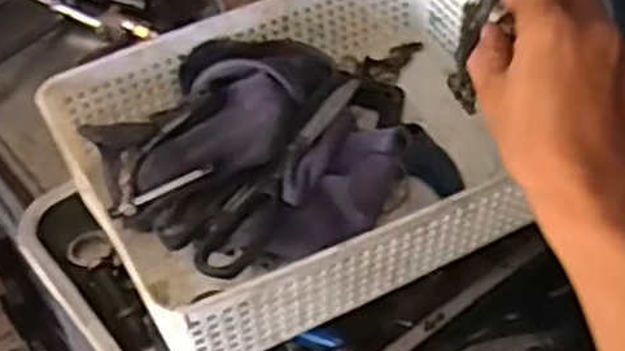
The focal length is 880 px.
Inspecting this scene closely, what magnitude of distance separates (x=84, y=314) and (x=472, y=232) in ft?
0.912

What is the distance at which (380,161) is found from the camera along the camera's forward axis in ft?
1.947

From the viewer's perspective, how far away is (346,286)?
554mm

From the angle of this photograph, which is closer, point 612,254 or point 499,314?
point 612,254

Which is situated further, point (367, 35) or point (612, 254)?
point (367, 35)

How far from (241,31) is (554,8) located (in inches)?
12.62

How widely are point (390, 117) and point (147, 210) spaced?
20.6 cm

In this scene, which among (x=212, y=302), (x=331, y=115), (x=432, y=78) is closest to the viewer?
(x=212, y=302)

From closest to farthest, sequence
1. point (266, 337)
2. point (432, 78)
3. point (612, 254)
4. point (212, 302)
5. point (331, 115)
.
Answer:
point (612, 254), point (212, 302), point (266, 337), point (331, 115), point (432, 78)

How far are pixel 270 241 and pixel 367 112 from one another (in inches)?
6.82

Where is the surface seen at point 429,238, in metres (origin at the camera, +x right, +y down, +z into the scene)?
(0.076, 0.041, 0.563)

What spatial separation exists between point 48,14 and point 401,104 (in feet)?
1.438

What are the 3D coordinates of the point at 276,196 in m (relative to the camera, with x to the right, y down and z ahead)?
(-0.023, 0.014, 0.591)

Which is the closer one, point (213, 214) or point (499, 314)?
point (213, 214)

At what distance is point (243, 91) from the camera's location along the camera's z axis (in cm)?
62.1

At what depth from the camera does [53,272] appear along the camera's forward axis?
64.9 cm

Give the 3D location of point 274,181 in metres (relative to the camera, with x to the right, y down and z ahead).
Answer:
(-0.025, 0.005, 0.597)

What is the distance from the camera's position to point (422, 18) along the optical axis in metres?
0.748

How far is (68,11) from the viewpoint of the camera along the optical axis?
950 millimetres

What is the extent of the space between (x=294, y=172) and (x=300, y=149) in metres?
0.030

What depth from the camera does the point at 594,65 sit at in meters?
0.416

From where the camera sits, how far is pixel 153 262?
62.5 cm

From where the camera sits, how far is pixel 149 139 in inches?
25.23
